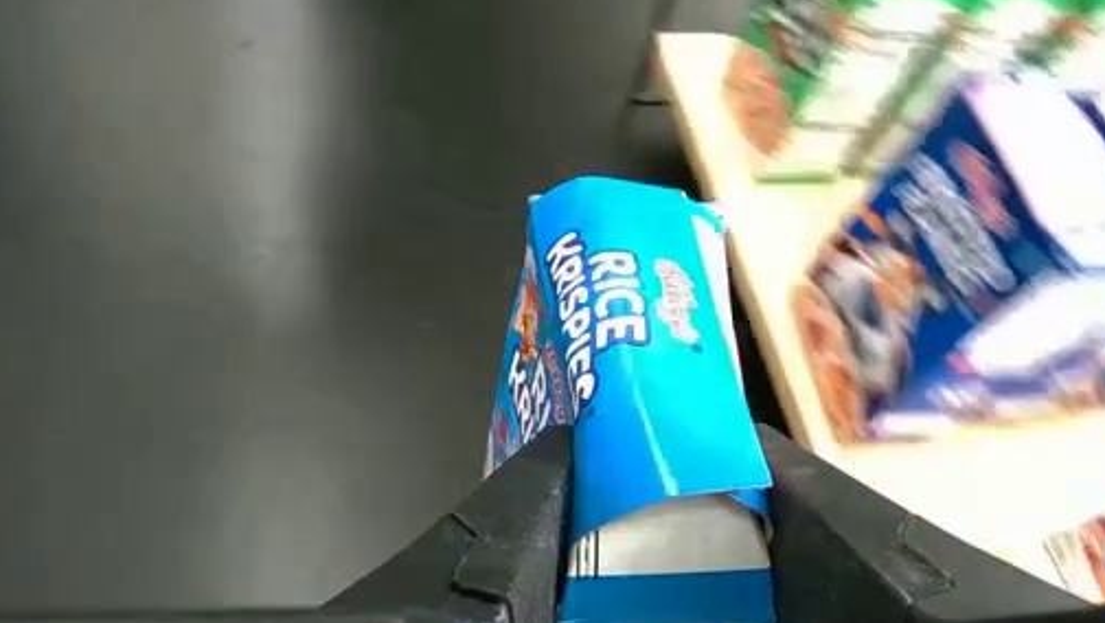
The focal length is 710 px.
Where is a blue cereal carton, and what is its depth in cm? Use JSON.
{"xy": [996, 257], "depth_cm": 20.7}
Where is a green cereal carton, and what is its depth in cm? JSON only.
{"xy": [856, 9], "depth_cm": 26.5}
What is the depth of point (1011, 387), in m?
0.249
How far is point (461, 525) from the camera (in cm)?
7.3
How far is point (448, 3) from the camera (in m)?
0.428
